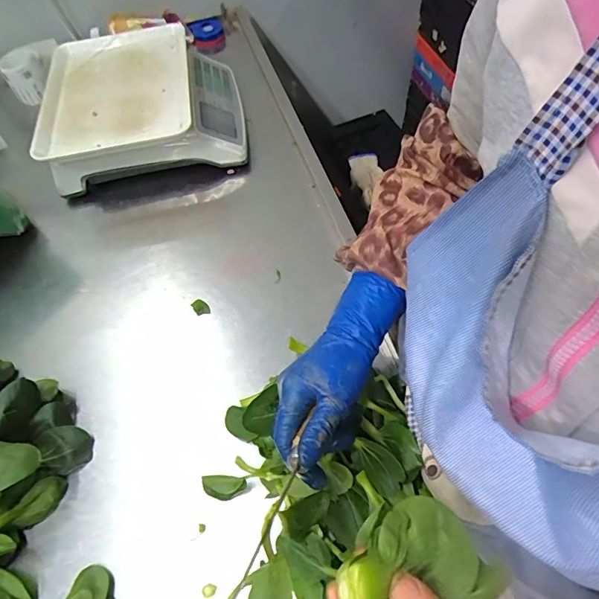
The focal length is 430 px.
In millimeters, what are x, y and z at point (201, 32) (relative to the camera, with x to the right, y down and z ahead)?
(-184, -502, 805)

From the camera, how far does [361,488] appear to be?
365mm

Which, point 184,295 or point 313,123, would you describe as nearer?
point 184,295

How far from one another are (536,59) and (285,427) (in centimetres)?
27.1

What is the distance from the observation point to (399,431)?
1.189 ft

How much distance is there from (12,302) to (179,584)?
1.271 ft

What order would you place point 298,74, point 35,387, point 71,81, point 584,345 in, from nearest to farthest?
point 584,345
point 35,387
point 71,81
point 298,74

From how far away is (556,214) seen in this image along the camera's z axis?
0.187 m

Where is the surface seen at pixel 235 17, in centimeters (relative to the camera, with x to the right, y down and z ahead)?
(-12.5, -54.9, 83.4)

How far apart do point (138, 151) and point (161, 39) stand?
0.233m

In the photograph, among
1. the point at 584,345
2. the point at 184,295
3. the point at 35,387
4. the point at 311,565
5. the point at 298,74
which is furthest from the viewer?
the point at 298,74

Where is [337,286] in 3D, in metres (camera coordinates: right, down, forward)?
(0.046, -0.016, 0.522)

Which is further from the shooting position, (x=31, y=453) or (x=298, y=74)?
(x=298, y=74)

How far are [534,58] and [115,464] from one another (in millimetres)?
465

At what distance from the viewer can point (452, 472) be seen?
260 millimetres

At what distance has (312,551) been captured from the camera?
0.367m

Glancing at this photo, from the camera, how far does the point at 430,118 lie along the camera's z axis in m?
0.368

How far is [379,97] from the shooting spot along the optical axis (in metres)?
1.069

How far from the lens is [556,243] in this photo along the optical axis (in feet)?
0.627

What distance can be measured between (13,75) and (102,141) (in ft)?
0.988

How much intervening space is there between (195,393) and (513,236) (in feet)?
1.180

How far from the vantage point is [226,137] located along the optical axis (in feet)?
2.040

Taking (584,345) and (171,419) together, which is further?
(171,419)
